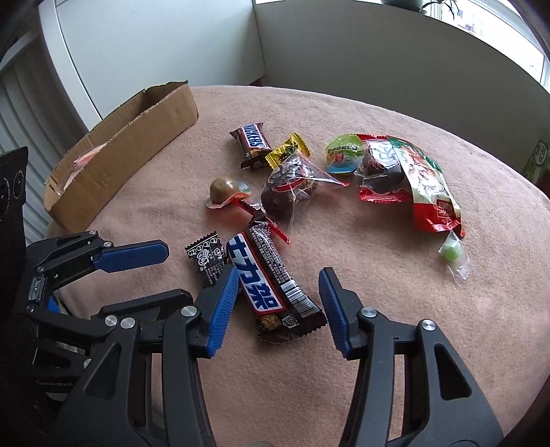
Input: The spot at pixel (398,199) and the spot at pixel (119,239): distance, in cm? Roughly is fine.
Output: 25
Input: From the viewpoint of this shot, is the spot at pixel (299,88) under 170 cm away?
Output: Yes
Input: is the spot at pixel (184,187) more distant from the lens than the spot at pixel (155,359)
Output: Yes
Input: Which of these two is further from the camera: the spot at pixel (421,191), the spot at pixel (119,239)?
Output: spot at pixel (119,239)
Input: Checking: how far is the spot at pixel (391,261) from my camera right now, in cm? Roughly is fine.
Output: 13
